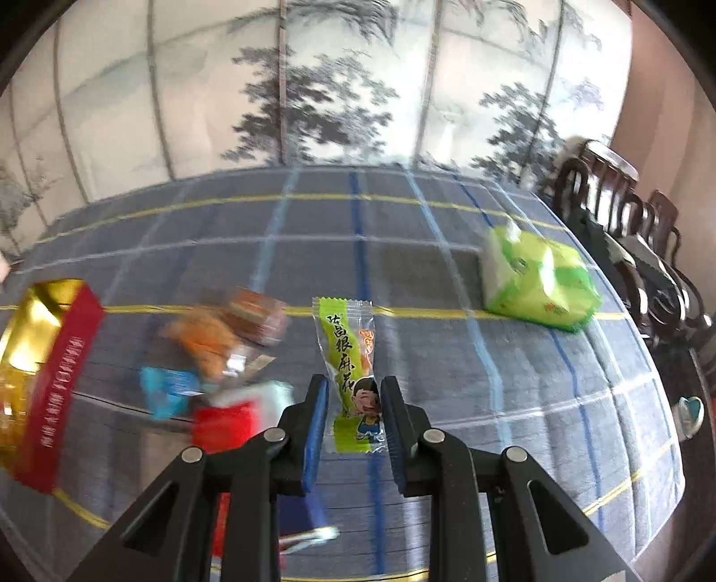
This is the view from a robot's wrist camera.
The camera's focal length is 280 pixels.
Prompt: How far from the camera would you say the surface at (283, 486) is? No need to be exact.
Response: The surface at (283, 486) sits about 0.06 m away.

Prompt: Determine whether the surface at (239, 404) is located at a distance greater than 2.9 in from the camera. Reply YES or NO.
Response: YES

